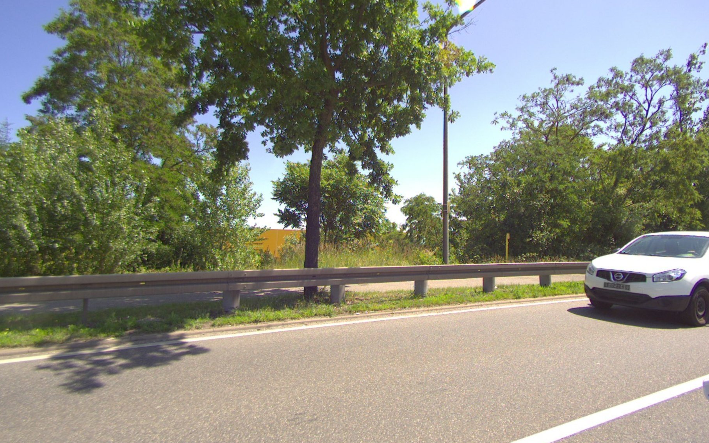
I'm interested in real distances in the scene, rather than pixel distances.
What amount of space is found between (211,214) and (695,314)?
13132mm

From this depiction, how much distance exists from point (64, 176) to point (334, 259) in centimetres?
861

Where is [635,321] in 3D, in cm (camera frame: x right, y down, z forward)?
(480, 163, 660)

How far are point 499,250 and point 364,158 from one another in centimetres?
893

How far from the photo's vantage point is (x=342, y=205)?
20.9m

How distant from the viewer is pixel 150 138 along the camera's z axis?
16405 millimetres

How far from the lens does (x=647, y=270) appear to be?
23.0ft

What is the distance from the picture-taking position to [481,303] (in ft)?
25.4

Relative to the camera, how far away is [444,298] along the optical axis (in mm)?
7639

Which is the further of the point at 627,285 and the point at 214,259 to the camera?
the point at 214,259

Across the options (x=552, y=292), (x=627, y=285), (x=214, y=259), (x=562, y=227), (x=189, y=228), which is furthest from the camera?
(x=562, y=227)

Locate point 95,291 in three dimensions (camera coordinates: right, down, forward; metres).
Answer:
(-3.45, 0.90, 5.06)

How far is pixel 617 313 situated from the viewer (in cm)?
712

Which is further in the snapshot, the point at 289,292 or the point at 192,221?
the point at 192,221

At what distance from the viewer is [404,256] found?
14104 mm

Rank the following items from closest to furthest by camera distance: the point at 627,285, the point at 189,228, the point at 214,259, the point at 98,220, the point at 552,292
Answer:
the point at 627,285 → the point at 552,292 → the point at 98,220 → the point at 214,259 → the point at 189,228

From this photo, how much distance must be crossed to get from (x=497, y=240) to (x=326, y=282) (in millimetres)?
12783

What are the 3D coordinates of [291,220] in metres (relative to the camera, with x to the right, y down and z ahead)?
(-2.72, -0.03, 16.44)

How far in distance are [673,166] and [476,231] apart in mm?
7701

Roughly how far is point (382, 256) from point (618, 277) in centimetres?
762

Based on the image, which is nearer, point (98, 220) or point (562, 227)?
point (98, 220)

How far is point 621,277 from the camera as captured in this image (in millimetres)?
7254

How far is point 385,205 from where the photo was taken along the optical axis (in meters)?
19.0
